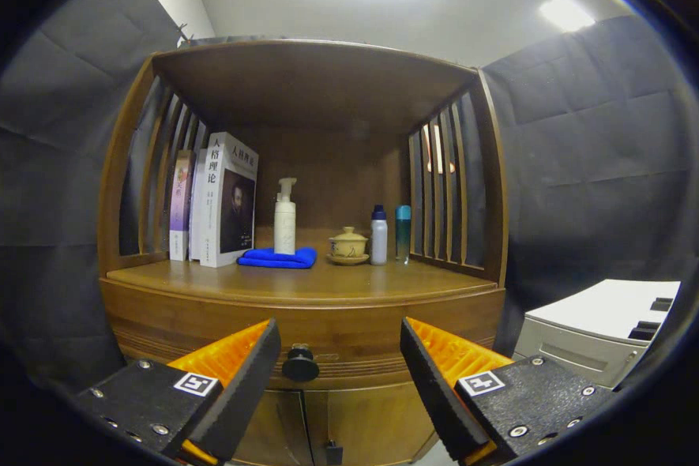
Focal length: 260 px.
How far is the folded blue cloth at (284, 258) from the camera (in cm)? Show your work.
Actual size ≈ 14.1 cm
Opposite edges: (238, 258), (315, 258)
Size in pixels = 315 − 238 = 77 px
Distance = focal length × actual size ÷ size in pixels = 260 × 14.1 ÷ 77 = 47.6 cm
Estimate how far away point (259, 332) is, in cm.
12.9
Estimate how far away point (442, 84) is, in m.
0.39
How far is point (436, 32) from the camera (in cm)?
129.9
